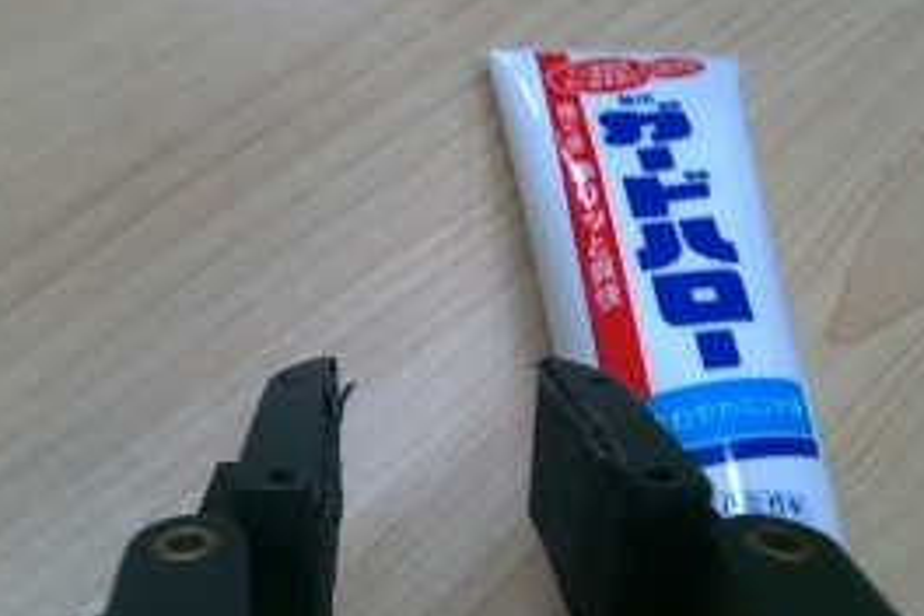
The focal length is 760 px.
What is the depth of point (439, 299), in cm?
16.7
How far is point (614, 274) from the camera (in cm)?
13.9
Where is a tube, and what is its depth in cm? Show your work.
Location: (670, 288)
Opposite edges: (551, 322), (776, 271)
Span in pixels = √((776 - 551)² + (322 - 271)²) = 231 px
True span ≈ 4.3 cm
Depth = focal length · true span / span in pixels = 760 · 4.3 / 231 = 14.1 cm
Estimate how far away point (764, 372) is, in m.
0.128
